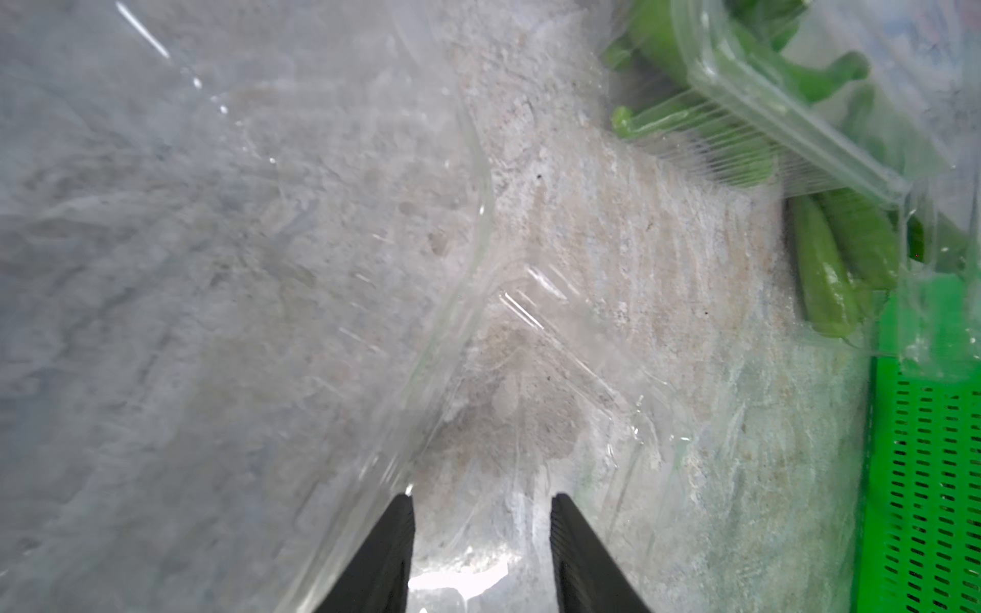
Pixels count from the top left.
What distance lies between the container at (247, 207) and the tips of the gripper? A rough figure will do.
Answer: 10 cm
